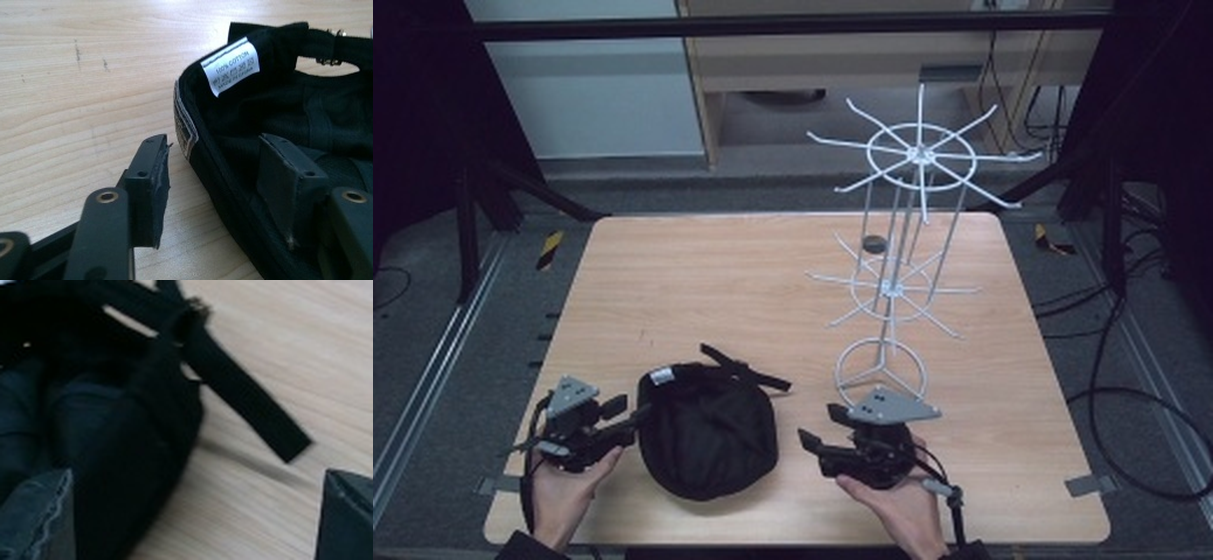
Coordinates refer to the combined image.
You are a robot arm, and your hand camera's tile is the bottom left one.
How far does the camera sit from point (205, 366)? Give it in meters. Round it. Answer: I'd estimate 0.23 meters.
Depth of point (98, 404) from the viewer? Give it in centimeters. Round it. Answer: Its depth is about 24 centimeters.
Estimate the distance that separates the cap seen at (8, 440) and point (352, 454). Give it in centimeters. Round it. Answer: About 16 centimeters.
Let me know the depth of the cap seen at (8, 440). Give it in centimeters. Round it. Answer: Roughly 23 centimeters from the viewpoint.
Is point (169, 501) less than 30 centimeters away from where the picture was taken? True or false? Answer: True
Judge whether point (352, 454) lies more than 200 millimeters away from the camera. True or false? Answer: True
